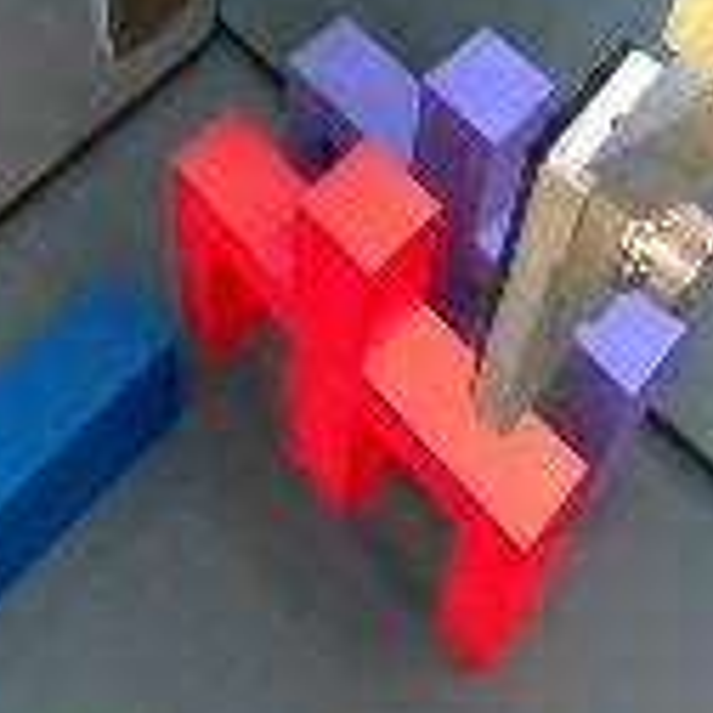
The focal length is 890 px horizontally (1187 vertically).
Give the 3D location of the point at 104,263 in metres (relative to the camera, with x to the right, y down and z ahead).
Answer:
(-0.107, -0.030, 0.367)

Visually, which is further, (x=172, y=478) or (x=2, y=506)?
(x=172, y=478)

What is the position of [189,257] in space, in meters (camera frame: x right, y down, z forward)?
(-0.063, -0.028, 0.329)

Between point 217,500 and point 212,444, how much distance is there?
19 mm

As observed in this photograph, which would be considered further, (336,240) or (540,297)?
(336,240)

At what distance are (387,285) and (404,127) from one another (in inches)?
2.99

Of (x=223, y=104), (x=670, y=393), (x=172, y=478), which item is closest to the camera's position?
(x=172, y=478)

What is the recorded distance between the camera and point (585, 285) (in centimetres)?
12.5

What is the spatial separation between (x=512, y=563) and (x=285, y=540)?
91mm

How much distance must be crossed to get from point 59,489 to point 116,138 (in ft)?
0.507

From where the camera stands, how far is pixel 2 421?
0.934 ft

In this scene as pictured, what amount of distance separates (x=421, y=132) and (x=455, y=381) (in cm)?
6.6

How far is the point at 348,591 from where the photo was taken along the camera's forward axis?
311 mm

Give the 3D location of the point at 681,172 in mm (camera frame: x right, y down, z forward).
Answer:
(37, -16, 107)

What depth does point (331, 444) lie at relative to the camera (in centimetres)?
30.8

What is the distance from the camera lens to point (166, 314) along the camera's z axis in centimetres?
35.7

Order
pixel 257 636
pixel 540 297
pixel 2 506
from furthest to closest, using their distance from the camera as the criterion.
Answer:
1. pixel 257 636
2. pixel 2 506
3. pixel 540 297

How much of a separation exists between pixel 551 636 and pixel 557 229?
0.211 meters

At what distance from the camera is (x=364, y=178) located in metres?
0.263

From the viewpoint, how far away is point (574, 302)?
0.128 metres

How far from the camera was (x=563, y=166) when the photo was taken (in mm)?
117

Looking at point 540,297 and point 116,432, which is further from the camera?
point 116,432

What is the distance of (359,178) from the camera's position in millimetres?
263
